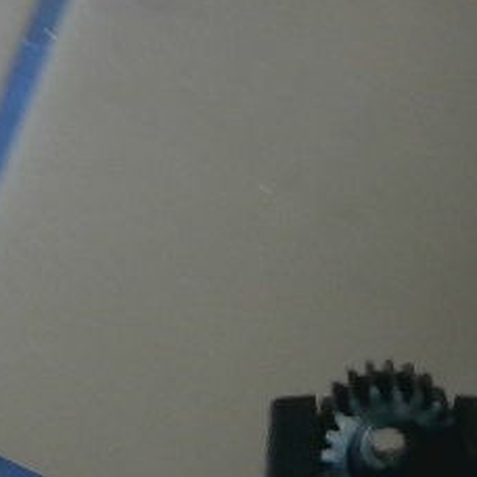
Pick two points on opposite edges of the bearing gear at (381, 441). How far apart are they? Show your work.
Physical size ≈ 1.7 cm
Edges: (325, 441), (438, 441)
Size in the image = 438 - 325 = 113 px
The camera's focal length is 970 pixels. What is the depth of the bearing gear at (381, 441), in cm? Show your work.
Depth = focal length * physical size / size in the image = 970 * 1.7 / 113 = 14.6 cm
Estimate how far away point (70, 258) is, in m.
0.35
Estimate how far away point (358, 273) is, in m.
0.34
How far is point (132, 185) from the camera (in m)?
0.34
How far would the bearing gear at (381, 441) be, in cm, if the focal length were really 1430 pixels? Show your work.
Depth = focal length * physical size / size in the image = 1430 * 1.7 / 113 = 21.5 cm
